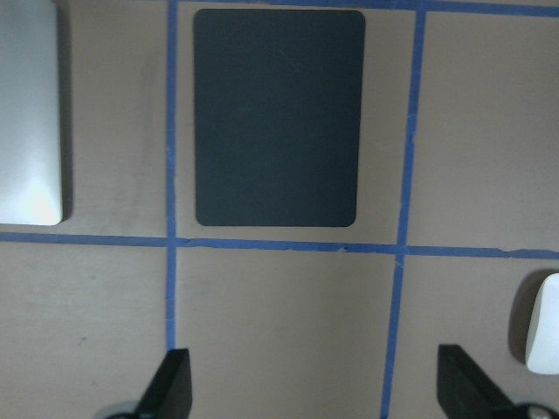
<question>At what distance from the camera does the spot at pixel [205, 149] appear, in millimeters? Just the number.</question>
<answer>402</answer>
<question>is the camera less than 200 millimeters away from the spot at pixel [238, 270]</question>
<answer>No</answer>
<question>So which is further, the spot at pixel [37, 65] or the spot at pixel [423, 353]?</question>
<answer>spot at pixel [423, 353]</answer>
<question>quick check: the spot at pixel [198, 318] or the spot at pixel [450, 382] closer to cam?</question>
<answer>spot at pixel [450, 382]</answer>
<question>Could you check if the spot at pixel [218, 14] is closer to the camera than 900 millimeters?</question>
<answer>Yes</answer>
<question>Measure the straight-line distance from the spot at pixel [37, 65] to the spot at pixel [450, 382]. I need it in millimeters. Just the number.</question>
<answer>427</answer>
